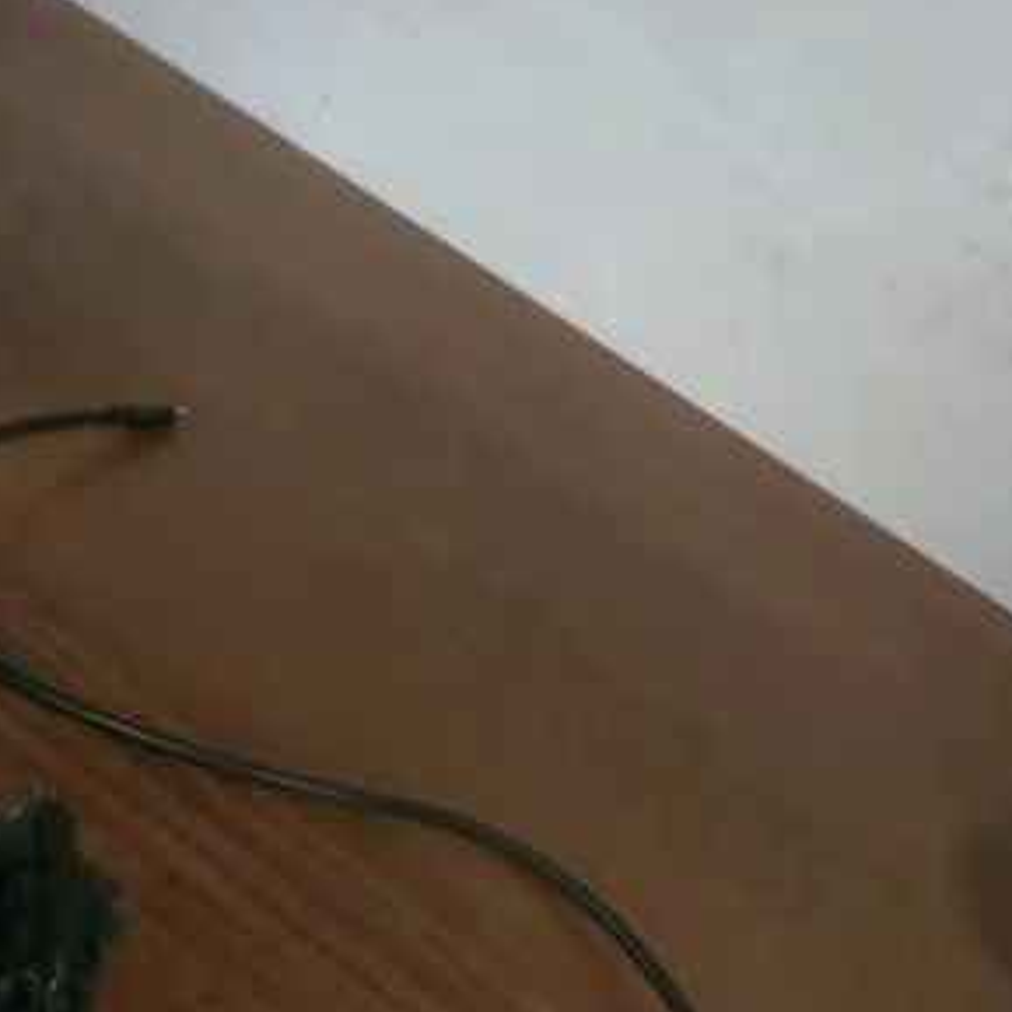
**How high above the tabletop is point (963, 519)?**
3.1 cm

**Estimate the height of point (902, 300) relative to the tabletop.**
11.3 cm

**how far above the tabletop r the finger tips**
17.6 cm

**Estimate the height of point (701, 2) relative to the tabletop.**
18.5 cm

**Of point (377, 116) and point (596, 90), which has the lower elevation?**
point (377, 116)

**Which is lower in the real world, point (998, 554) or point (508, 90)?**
point (998, 554)

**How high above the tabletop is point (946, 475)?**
4.6 cm

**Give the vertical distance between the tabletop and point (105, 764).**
0.0 cm

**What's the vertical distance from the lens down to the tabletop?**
24.4 cm

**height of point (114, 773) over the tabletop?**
0.0 cm

